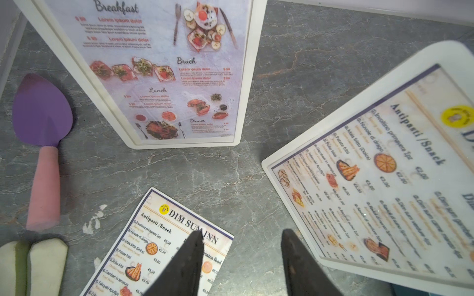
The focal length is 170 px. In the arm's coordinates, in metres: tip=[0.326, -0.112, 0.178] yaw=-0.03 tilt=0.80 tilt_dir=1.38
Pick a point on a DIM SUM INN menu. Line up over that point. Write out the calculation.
DIM SUM INN menu: pixel (162, 223)
Spot straight below the gripper: (221, 217)
Offset right in the image ~ -0.083 m
Offset up in the image ~ -0.005 m
Image right, in the arm's axes = (cos(yaw), sin(yaw)) = (cos(-0.03), sin(-0.03)) = (1.000, -0.030)
Image up, in the arm's axes = (-sin(yaw), cos(yaw)) = (0.030, 1.000)
Move = offset right * image right + offset up * image up = -0.083 * (1.000, -0.030) + (-0.005) * (0.030, 1.000) = (-0.083, -0.003) m
Goal = tip + move = (0.326, -0.112) + (-0.083, -0.003) = (0.243, -0.115) m
Distance to move = sqrt((-0.083)**2 + (-0.003)**2) = 0.083 m
Lined up to begin with (within 0.02 m)? 0.083 >= 0.02, so no
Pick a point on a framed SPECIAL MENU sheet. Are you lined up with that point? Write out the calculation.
Framed SPECIAL MENU sheet: pixel (158, 59)
Spot straight below the gripper: (221, 217)
Offset right in the image ~ -0.068 m
Offset up in the image ~ 0.133 m
Image right, in the arm's axes = (cos(yaw), sin(yaw)) = (cos(-0.03), sin(-0.03)) = (1.000, -0.030)
Image up, in the arm's axes = (-sin(yaw), cos(yaw)) = (0.030, 1.000)
Move = offset right * image right + offset up * image up = -0.068 * (1.000, -0.030) + 0.133 * (0.030, 1.000) = (-0.064, 0.135) m
Goal = tip + move = (0.326, -0.112) + (-0.064, 0.135) = (0.262, 0.023) m
Distance to move = sqrt((-0.064)**2 + 0.135**2) = 0.149 m
Lined up (within 0.02 m)? 0.149 >= 0.02, so no
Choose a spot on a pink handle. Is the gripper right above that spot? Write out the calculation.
Pink handle: pixel (45, 200)
Spot straight below the gripper: (221, 217)
Offset right in the image ~ -0.211 m
Offset up in the image ~ 0.023 m
Image right, in the arm's axes = (cos(yaw), sin(yaw)) = (cos(-0.03), sin(-0.03)) = (1.000, -0.030)
Image up, in the arm's axes = (-sin(yaw), cos(yaw)) = (0.030, 1.000)
Move = offset right * image right + offset up * image up = -0.211 * (1.000, -0.030) + 0.023 * (0.030, 1.000) = (-0.210, 0.029) m
Goal = tip + move = (0.326, -0.112) + (-0.210, 0.029) = (0.116, -0.083) m
Distance to move = sqrt((-0.210)**2 + 0.029**2) = 0.212 m
Lined up (within 0.02 m)? 0.212 >= 0.02, so no
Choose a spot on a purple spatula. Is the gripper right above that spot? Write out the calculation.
Purple spatula: pixel (42, 109)
Spot straight below the gripper: (221, 217)
Offset right in the image ~ -0.268 m
Offset up in the image ~ 0.143 m
Image right, in the arm's axes = (cos(yaw), sin(yaw)) = (cos(-0.03), sin(-0.03)) = (1.000, -0.030)
Image up, in the arm's axes = (-sin(yaw), cos(yaw)) = (0.030, 1.000)
Move = offset right * image right + offset up * image up = -0.268 * (1.000, -0.030) + 0.143 * (0.030, 1.000) = (-0.264, 0.151) m
Goal = tip + move = (0.326, -0.112) + (-0.264, 0.151) = (0.062, 0.039) m
Distance to move = sqrt((-0.264)**2 + 0.151**2) = 0.304 m
Lined up (within 0.02 m)? 0.304 >= 0.02, so no
